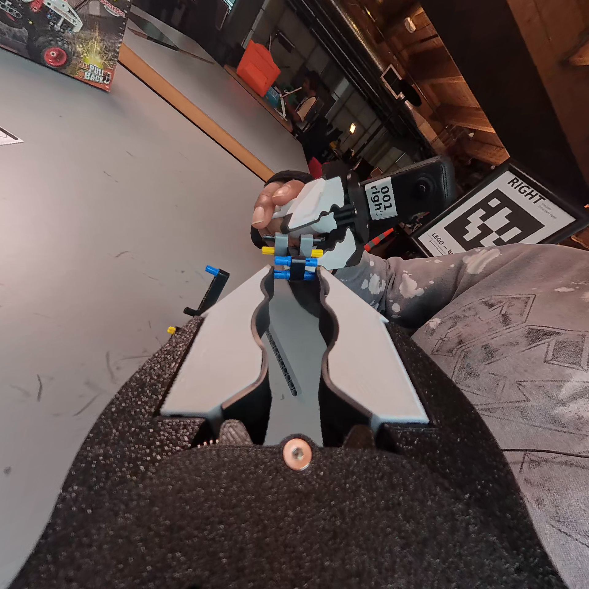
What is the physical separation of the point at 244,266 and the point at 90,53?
35.9cm

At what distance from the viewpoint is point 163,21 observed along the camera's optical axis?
298.8 cm

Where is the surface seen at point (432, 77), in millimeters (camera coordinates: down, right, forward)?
(-4145, 2634, 4720)

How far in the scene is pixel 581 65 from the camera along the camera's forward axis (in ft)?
9.60

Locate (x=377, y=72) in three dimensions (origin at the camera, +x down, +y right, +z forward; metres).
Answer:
(-4.460, 1.667, 4.966)

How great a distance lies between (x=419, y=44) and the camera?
4.61m

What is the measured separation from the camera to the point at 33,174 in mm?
213

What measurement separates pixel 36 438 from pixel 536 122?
16.869 ft

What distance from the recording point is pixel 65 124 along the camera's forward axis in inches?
11.06

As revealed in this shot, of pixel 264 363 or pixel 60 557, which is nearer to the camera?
pixel 60 557

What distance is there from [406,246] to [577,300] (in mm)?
2597

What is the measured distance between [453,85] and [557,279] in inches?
243.37

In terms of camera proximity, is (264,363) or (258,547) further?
(264,363)

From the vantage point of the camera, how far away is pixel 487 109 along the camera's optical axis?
3296mm

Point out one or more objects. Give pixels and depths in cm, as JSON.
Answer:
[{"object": "long grey beam", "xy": [282, 363], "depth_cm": 26.6}, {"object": "grey table", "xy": [95, 223], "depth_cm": 22.4}, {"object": "blue pin", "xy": [212, 270], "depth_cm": 17.0}]

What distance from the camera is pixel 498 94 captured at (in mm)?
3147

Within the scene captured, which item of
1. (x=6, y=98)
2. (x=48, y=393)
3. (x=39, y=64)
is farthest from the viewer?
(x=39, y=64)

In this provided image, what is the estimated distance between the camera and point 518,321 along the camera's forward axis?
27.5cm
